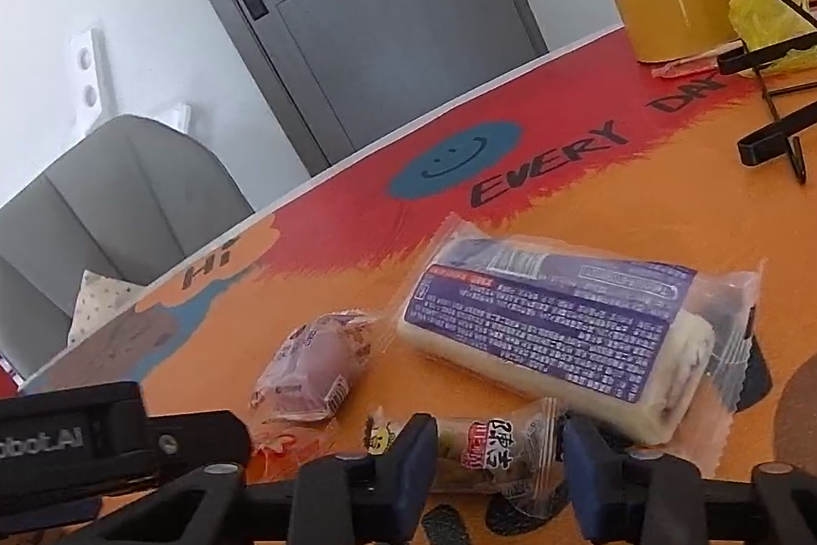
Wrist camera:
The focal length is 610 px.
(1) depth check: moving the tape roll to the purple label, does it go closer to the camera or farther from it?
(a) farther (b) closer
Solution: (b) closer
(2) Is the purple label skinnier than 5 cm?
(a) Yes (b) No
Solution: (a) Yes
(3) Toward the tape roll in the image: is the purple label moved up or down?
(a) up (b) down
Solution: (a) up
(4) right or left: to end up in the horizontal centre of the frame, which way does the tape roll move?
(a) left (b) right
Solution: (a) left
